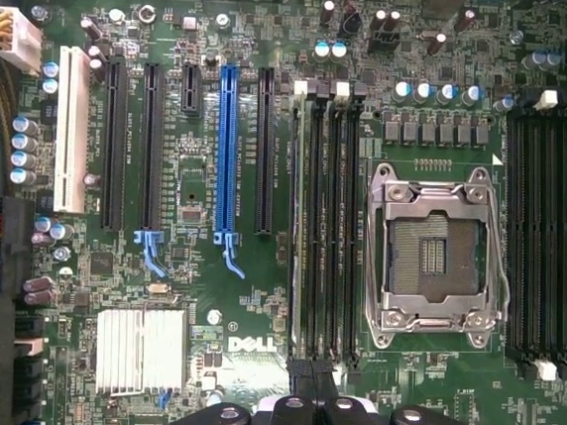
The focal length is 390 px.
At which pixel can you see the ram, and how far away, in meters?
(296, 224), 0.216 meters

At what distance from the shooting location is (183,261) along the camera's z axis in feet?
0.704

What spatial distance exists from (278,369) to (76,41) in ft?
0.701

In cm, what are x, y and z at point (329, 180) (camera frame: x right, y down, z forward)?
(2.6, -1.8, 21.8)

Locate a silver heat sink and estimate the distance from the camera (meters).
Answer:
(139, 350), 0.203 meters

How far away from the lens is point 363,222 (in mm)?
218

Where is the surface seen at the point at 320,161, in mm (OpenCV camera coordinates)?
(21, -28, 219)

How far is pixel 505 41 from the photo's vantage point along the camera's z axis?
0.229 m

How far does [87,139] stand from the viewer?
0.710 ft

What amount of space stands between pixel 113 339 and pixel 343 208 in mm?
141

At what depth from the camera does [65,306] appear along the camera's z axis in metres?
0.211

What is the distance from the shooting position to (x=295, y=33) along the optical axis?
226 millimetres

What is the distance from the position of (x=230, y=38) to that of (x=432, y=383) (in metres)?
0.227

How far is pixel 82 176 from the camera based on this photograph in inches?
8.30

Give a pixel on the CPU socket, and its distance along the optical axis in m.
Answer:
[430,253], 0.216 m

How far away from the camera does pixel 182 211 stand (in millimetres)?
217

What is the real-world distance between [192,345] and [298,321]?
0.196 feet
